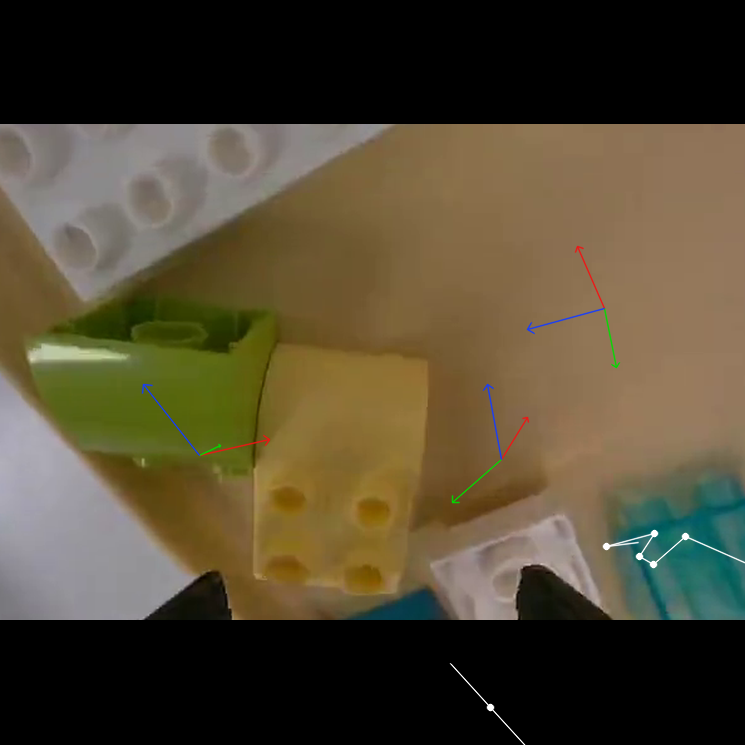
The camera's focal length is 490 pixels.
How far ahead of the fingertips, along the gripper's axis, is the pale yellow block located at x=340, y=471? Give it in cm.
1.1 centimeters
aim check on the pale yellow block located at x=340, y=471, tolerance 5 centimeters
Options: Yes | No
Yes
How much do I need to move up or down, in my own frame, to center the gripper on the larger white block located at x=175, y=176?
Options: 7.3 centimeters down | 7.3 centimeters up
7.3 centimeters up
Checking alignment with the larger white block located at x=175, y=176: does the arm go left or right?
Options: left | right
left
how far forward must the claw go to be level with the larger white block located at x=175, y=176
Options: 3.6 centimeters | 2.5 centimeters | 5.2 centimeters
2.5 centimeters
